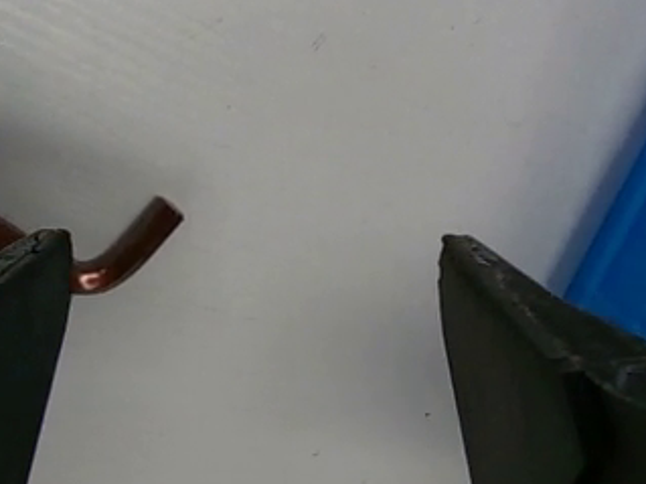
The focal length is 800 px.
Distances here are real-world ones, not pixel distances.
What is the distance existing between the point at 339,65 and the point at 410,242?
0.089 m

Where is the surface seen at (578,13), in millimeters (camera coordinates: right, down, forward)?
(106, -95, 328)

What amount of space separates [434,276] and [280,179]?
0.314 feet

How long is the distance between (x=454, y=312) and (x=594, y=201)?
0.269 m

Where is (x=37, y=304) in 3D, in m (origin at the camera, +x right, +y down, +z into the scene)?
(-0.047, 0.010, 0.130)

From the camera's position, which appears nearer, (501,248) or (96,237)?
(96,237)

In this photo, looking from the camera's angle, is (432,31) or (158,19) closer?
(158,19)

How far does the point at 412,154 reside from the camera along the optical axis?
0.321 m

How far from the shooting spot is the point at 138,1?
0.242 m

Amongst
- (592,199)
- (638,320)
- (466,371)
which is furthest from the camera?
(592,199)

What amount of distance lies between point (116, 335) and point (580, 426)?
23.6 centimetres

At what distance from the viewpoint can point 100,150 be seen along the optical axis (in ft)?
0.850

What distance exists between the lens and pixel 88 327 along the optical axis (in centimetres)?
28.7

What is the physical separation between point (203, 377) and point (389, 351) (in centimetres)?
8.9

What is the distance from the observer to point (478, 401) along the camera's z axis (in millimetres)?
122

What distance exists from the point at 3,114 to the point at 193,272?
9.2 centimetres

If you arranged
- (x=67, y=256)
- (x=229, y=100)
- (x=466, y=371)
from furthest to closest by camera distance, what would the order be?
1. (x=229, y=100)
2. (x=67, y=256)
3. (x=466, y=371)

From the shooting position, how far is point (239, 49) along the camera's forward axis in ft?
0.873

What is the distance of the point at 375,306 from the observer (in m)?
0.348

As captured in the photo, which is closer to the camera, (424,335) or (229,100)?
(229,100)

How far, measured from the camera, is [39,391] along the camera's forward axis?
132mm

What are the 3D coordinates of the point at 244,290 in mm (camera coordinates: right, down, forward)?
(-31, 18, 312)

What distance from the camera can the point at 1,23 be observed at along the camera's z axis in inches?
8.92
